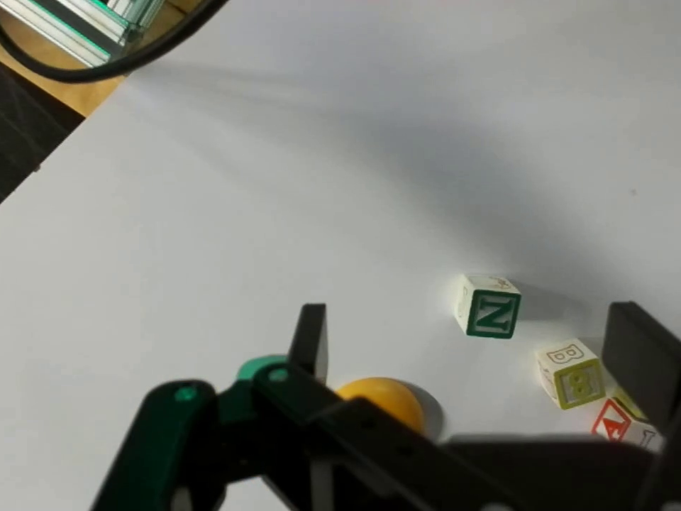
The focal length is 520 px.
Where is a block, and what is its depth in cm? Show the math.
Location: (489, 300)
Opposite edges: (456, 301), (517, 312)
Span in pixels = sqrt((517 - 456)^2 + (312 - 301)^2) = 62 px
Real span: about 3.6 cm
Depth = focal length * real span / span in pixels = 520 * 3.6 / 62 = 30.2 cm
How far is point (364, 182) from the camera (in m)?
0.31
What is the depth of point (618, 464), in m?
0.09
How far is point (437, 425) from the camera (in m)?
0.36
